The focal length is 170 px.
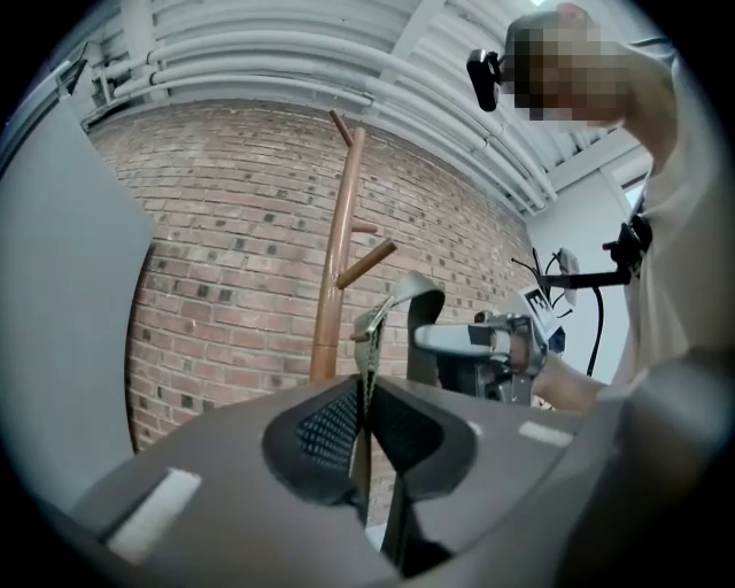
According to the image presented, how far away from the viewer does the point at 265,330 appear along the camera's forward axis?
475mm

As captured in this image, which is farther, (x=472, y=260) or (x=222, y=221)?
(x=472, y=260)

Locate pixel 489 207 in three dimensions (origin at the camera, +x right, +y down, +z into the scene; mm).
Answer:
(1009, -706, 1158)

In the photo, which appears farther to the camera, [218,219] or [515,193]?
[515,193]

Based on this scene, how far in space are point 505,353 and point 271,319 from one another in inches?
21.74

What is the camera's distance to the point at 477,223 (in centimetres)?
100.4

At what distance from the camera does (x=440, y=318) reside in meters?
0.71

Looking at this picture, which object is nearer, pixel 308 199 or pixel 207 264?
pixel 207 264

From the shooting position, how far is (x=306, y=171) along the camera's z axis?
63.1cm

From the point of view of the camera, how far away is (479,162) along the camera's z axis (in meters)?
1.00

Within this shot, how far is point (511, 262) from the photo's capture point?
1090 mm

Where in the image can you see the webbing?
[369, 395]

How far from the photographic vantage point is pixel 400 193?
79.1cm

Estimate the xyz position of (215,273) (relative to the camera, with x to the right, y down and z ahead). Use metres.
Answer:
(-0.482, -0.062, 0.446)

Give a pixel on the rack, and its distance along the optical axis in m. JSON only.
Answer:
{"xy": [333, 275], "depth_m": 0.229}

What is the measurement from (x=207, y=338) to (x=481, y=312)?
675 millimetres

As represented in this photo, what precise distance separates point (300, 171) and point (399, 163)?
0.57m

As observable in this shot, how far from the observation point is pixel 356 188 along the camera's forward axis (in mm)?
289

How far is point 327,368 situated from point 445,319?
0.65 m
